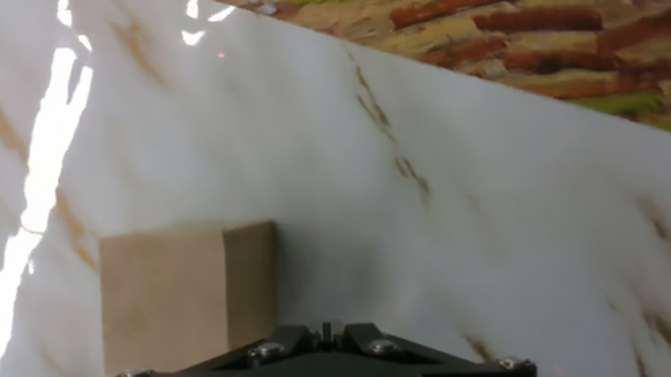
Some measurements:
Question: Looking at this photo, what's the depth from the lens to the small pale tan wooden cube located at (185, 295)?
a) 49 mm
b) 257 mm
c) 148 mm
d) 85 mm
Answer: b

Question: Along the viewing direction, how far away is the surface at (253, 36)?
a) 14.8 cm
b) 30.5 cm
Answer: b

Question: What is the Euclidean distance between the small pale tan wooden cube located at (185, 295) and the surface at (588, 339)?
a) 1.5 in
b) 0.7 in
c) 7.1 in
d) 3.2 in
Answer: c

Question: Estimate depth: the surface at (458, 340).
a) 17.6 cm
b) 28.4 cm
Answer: b

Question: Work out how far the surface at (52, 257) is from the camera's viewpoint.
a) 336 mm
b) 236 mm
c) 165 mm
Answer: a

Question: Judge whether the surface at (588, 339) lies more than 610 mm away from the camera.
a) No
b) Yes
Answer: a

